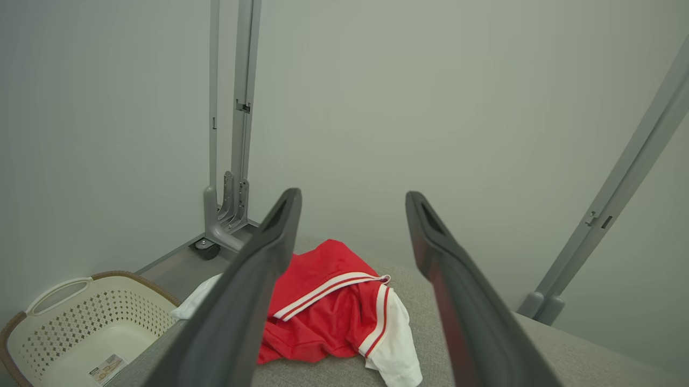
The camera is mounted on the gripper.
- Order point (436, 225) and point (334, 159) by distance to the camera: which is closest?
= point (436, 225)
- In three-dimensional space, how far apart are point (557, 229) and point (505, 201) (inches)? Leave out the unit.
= 5.4
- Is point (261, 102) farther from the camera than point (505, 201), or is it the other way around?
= point (261, 102)
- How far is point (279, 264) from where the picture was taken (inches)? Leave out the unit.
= 3.1
